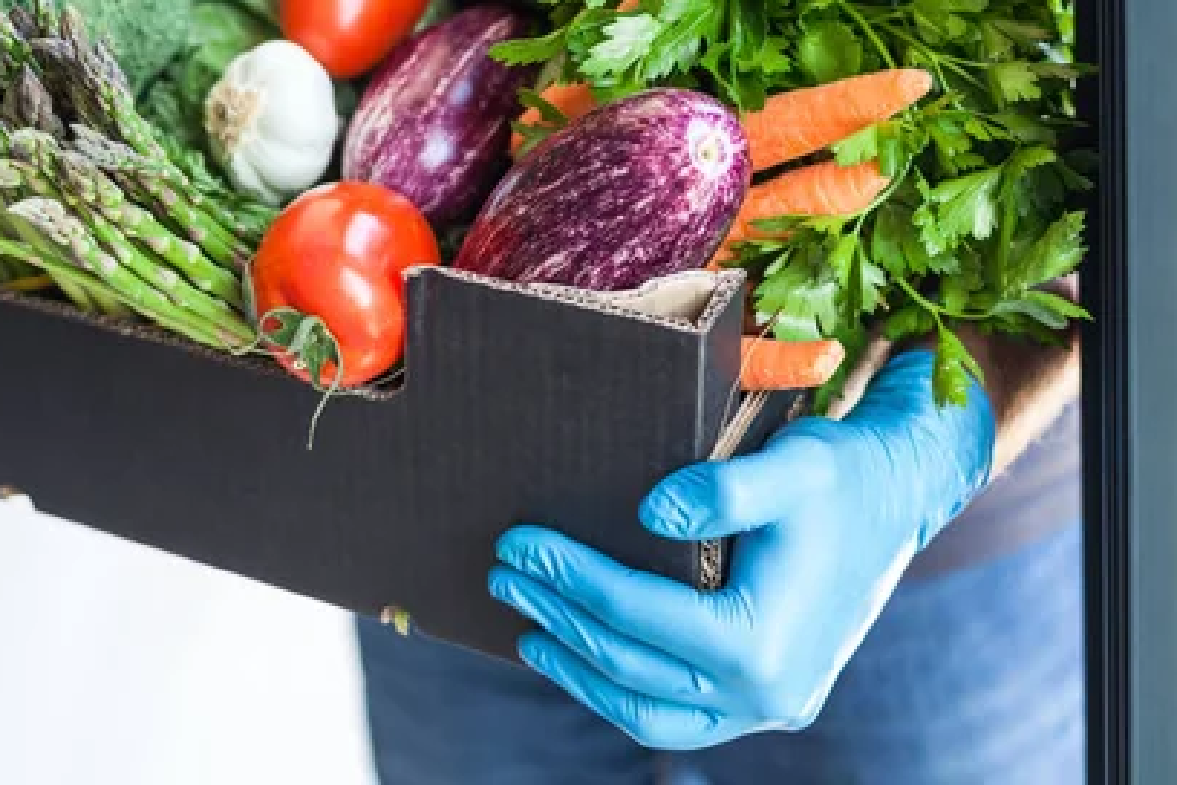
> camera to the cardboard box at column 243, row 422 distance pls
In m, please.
1.153
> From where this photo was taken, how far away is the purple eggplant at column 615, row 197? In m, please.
1.088
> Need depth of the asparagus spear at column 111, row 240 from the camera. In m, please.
1.118
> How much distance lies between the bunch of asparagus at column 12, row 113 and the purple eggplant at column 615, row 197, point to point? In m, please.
0.237
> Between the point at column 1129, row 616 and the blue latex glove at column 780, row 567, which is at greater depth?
blue latex glove at column 780, row 567
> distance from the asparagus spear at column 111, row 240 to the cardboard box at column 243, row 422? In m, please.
0.092
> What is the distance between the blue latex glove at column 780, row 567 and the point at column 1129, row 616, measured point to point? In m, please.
0.185
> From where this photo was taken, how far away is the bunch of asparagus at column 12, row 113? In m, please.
1.145
